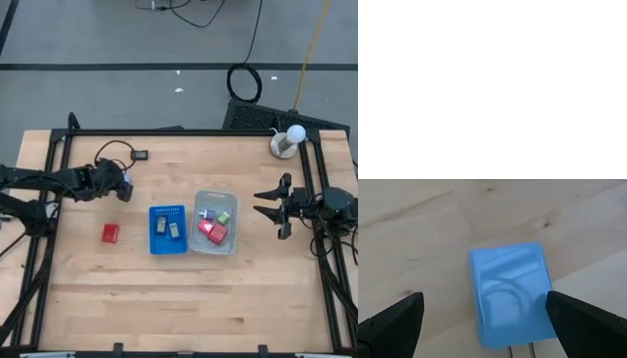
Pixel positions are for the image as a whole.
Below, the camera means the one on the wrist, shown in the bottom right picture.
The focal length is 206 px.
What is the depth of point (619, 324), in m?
0.067
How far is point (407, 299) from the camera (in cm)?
9.6
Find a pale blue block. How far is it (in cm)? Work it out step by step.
Pixel: (513, 294)
Endpoints: (506, 246), (519, 343)
Span in pixels = sqrt((519 - 506)**2 + (343 - 246)**2) = 98 px
True span ~ 5.4 cm
Depth = focal length * true span / span in pixels = 206 * 5.4 / 98 = 11.4 cm
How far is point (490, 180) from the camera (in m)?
0.162
